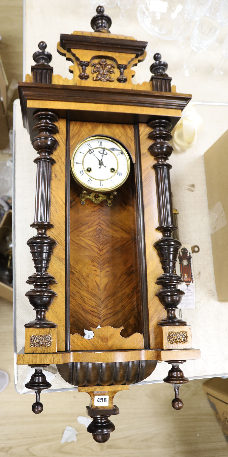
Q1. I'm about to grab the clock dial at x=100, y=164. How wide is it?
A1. approx. 5.6 in

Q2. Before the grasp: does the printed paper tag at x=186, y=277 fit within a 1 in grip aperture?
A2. no

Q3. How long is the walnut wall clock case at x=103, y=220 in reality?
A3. approx. 40.0 in

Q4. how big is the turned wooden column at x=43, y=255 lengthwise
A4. approx. 25.6 in

